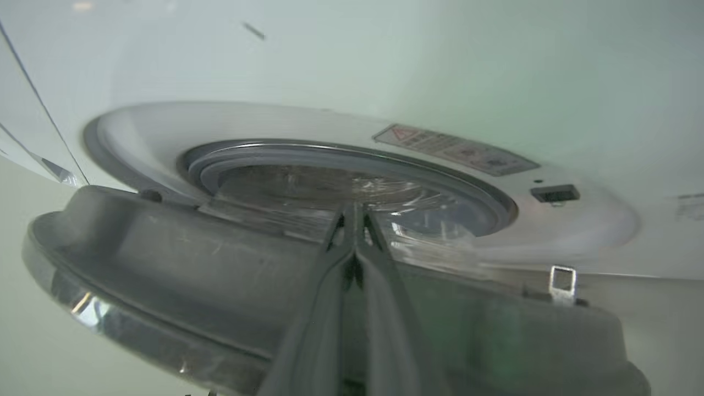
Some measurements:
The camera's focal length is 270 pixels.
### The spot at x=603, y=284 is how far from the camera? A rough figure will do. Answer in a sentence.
The depth is 0.48 metres.

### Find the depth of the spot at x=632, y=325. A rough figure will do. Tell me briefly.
Maybe 0.44 metres.

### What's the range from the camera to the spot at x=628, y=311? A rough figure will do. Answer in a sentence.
I'd say 0.45 metres.

